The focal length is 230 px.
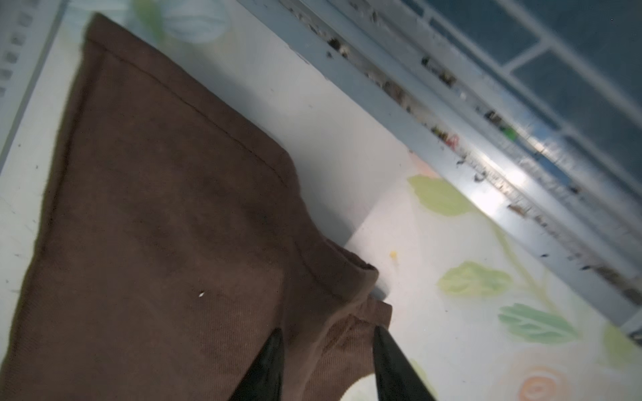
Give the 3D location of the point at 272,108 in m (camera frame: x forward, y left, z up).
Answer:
(0.140, 0.032, 0.057)

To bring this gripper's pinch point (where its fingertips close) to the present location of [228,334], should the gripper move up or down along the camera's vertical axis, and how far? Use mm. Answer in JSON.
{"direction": "down", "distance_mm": 22}

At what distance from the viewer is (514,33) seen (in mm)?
125

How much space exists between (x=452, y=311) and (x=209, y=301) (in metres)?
0.151

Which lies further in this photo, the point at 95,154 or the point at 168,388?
the point at 168,388

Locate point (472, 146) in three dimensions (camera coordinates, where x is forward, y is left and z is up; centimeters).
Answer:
(15.5, -10.2, 3.9)

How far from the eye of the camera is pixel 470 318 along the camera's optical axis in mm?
145

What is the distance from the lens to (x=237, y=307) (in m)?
0.133

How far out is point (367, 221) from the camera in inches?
5.63

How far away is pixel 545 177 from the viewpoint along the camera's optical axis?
0.567ft

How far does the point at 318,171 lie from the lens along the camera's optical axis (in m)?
0.142

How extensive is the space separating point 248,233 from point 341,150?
0.235 feet

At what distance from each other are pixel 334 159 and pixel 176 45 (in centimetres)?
11.9

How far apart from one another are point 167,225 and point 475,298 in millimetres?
189

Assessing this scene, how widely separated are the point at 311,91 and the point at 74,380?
23.4 centimetres

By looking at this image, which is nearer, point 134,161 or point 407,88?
point 134,161

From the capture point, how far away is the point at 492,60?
151 millimetres

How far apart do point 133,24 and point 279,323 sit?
0.635 ft

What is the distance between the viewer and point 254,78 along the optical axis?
139 millimetres

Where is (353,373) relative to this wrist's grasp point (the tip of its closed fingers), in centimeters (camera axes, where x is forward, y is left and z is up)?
(4.9, -2.0, -4.9)

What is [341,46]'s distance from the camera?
15.2cm

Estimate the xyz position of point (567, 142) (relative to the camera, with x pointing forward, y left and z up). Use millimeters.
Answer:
(164, -176, 44)

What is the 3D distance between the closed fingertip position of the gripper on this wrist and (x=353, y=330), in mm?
46

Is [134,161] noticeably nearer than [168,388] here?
Yes

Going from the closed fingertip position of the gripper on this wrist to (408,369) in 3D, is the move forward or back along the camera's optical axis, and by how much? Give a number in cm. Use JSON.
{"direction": "back", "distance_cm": 2.5}
